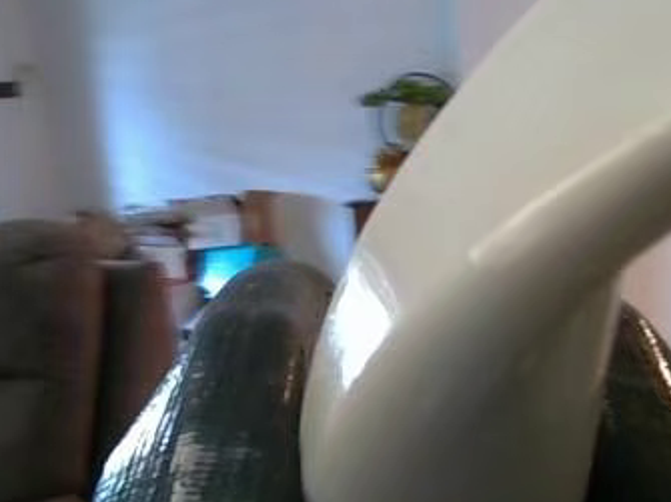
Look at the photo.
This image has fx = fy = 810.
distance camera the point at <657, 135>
~2.3 in
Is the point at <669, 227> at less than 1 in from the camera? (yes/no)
No
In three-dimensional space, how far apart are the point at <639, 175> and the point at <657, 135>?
~0.1 in
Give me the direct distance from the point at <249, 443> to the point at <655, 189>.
~1.4 in
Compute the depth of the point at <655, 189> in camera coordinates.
~2.3 in
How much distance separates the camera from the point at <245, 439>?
~2.4 in
